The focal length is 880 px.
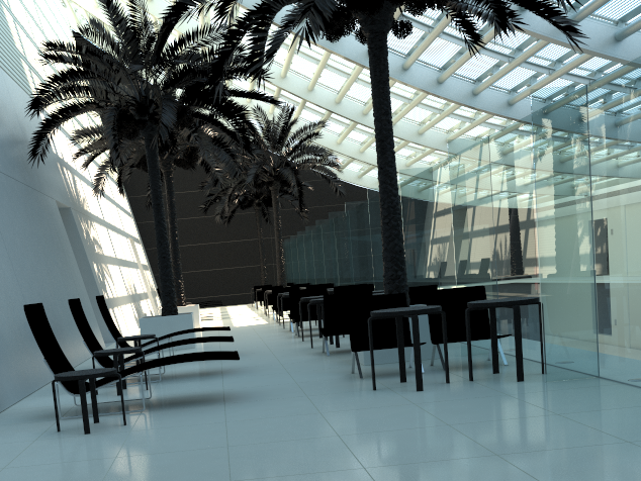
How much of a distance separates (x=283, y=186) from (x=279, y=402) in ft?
75.5

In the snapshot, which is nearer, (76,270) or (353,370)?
(353,370)

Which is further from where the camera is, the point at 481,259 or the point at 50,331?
the point at 481,259

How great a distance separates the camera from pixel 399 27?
1220 cm

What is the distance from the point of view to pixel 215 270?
41.5 meters

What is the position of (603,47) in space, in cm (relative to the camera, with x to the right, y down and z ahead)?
(526, -351, 1785)

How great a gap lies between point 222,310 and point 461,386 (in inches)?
1087

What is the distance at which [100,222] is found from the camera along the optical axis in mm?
25906

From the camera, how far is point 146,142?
17.0m

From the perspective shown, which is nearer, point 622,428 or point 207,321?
point 622,428

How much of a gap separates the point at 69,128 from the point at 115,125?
38.4ft

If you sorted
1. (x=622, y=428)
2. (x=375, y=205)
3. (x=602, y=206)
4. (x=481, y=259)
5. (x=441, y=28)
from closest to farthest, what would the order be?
(x=622, y=428) < (x=602, y=206) < (x=481, y=259) < (x=375, y=205) < (x=441, y=28)

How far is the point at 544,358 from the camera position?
828 cm

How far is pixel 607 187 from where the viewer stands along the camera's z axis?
8.06 m

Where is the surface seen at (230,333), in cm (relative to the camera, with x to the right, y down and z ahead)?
(-204, 210, 1977)

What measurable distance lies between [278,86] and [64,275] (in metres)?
14.5

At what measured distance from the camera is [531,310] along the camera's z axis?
10.0 meters

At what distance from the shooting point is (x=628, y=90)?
7.64 metres

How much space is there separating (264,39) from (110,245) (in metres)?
17.2

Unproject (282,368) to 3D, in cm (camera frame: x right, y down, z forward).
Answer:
(-49, 166, 1145)

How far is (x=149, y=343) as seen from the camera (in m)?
13.8

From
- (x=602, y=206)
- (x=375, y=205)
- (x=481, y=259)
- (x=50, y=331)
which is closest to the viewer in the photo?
(x=602, y=206)

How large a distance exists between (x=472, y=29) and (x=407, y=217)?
278 cm
